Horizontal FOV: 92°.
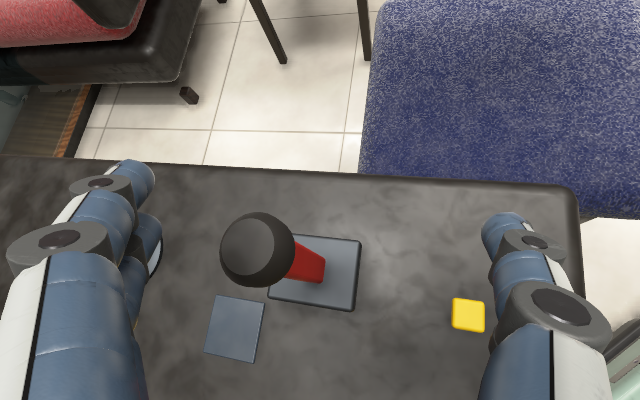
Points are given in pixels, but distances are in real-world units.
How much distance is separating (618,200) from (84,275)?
2.157ft

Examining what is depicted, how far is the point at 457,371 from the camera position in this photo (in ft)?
0.91

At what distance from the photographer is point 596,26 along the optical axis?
560mm

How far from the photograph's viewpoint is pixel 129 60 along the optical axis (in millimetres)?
1145

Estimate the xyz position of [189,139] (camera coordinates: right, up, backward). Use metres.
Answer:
(-0.585, 0.271, -1.398)

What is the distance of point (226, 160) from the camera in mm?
1320

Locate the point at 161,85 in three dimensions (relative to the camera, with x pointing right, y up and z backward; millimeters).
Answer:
(-782, 565, -1538)

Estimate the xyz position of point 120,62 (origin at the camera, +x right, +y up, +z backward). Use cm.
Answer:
(-74.3, 51.2, -116.2)

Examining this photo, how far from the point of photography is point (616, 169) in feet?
1.59

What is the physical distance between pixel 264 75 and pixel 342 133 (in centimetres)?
48.7

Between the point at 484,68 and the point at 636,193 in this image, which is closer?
the point at 636,193

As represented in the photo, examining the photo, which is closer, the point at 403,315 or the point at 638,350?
the point at 403,315

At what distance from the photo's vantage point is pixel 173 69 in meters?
1.21

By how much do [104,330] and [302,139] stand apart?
4.088ft

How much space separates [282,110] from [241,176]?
1.01 meters

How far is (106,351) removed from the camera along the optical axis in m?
0.05

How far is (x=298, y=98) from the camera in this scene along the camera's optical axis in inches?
52.41

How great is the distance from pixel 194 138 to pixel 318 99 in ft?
1.90

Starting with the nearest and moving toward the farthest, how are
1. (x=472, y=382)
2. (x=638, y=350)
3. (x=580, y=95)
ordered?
(x=472, y=382) → (x=580, y=95) → (x=638, y=350)

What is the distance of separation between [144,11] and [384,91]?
1.07m

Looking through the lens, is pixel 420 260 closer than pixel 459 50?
Yes

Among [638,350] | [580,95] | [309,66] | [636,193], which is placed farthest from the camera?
[309,66]

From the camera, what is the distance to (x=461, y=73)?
0.59 m
